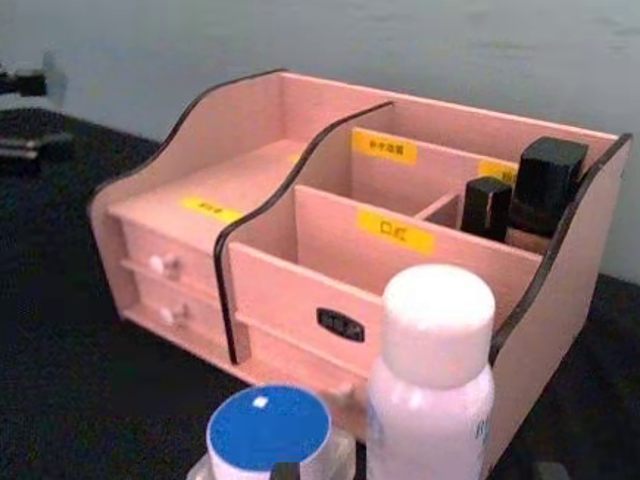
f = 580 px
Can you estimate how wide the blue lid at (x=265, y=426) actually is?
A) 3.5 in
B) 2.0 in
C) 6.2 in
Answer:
B) 2.0 in
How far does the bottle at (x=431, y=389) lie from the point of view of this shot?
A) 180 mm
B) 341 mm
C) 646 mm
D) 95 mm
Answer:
A) 180 mm
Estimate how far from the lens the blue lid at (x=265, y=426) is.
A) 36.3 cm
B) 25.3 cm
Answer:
B) 25.3 cm
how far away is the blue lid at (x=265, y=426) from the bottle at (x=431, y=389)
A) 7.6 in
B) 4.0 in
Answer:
B) 4.0 in
